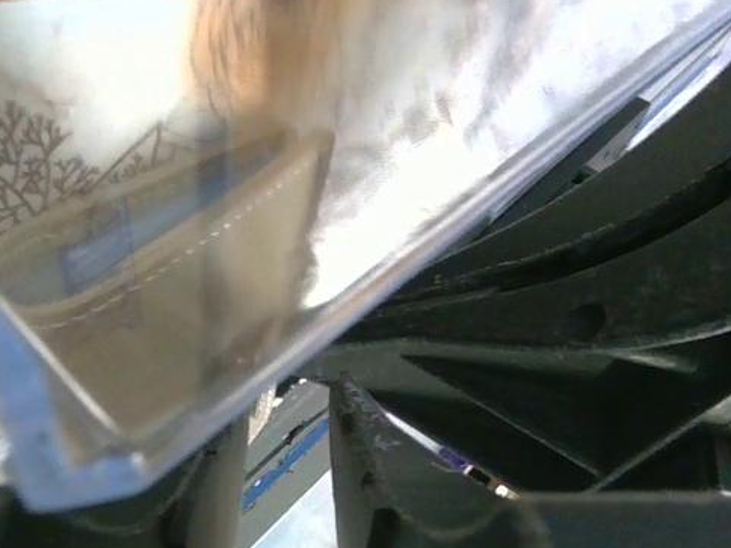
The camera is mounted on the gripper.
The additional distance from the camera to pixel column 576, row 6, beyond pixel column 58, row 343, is 13.2 centimetres.
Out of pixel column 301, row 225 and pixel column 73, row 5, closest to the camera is pixel column 73, row 5.
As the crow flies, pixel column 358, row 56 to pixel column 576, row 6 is 13.0 centimetres.
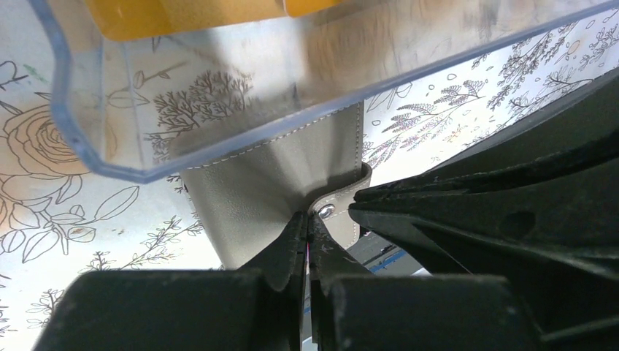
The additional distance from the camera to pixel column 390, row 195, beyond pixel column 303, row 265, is 3.5 centimetres.
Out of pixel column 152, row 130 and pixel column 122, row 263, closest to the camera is pixel column 152, row 130.
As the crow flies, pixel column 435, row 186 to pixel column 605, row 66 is 24.1 centimetres.
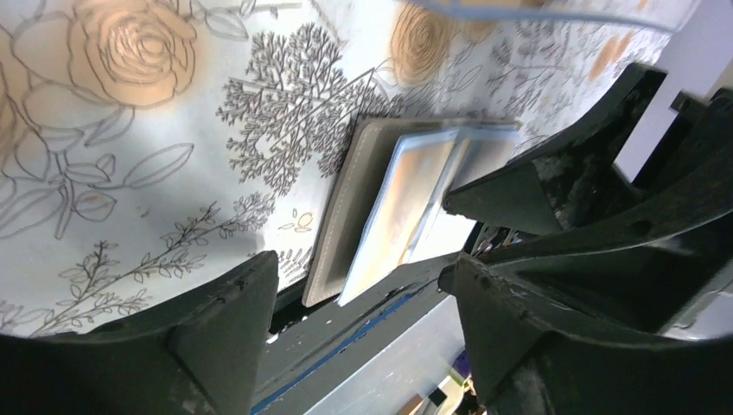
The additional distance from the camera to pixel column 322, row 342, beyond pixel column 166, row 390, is 17.3 centimetres.
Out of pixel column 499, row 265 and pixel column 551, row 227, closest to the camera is pixel column 499, row 265.
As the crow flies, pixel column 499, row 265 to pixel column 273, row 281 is 9.0 centimetres.
